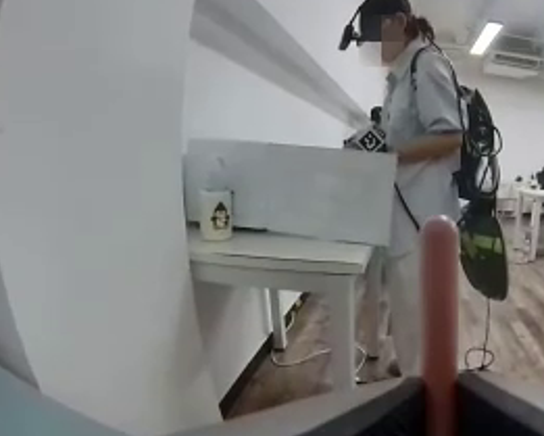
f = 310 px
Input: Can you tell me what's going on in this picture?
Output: A person wearing a headset and a backpack stands beside a small white table that holds a white container and a large pale panel, with a reddish rod-like object close to the camera.
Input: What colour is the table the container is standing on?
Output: White
Input: Would the person @ (422, 167) be more than 2ft from the camera in this shot? Write 1 for yes and 0 for no.
Output: 1
Input: quick check: the spot at (286, 355) or the spot at (528, 138) closer to cam?
Output: Closer: the spot at (286, 355)
Input: What's the distance between the spot at (311, 74) and the person @ (422, 167)? No need to be exact.
Output: approx 4ft
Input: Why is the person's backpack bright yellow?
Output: It isn't; the backpack is black.
Input: Which has the larger distance to the camera, the point @ (438, 366) or the spot at (330, 30)?
Output: The spot at (330, 30).
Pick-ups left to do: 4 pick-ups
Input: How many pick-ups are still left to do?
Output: 4 pick-ups
